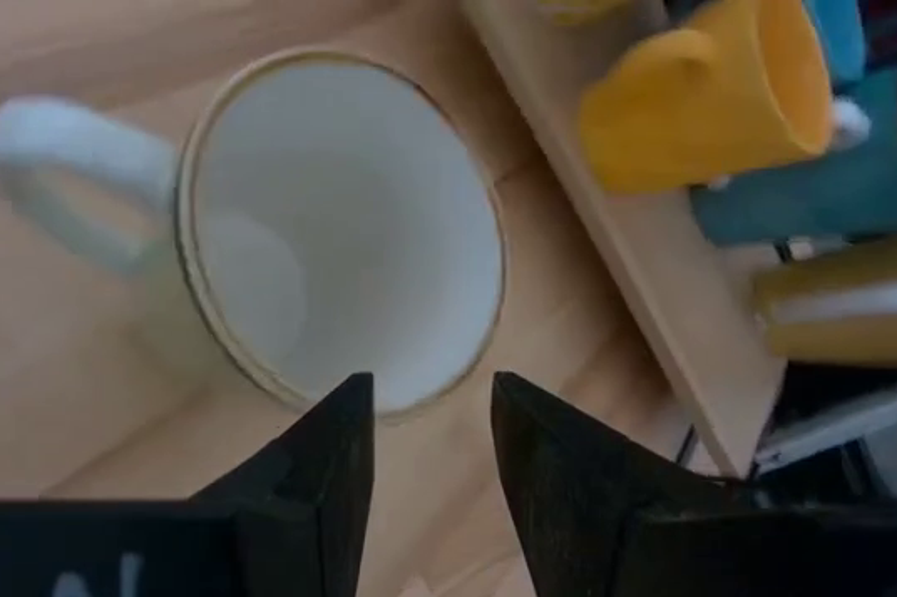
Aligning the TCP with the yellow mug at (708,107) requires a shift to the right.
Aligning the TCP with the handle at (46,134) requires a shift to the left.
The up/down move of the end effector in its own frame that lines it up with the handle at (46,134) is 51 mm up.
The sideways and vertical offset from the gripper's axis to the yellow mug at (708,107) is 141 mm right and 57 mm up.
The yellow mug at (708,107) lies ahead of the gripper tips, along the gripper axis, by 177 mm.
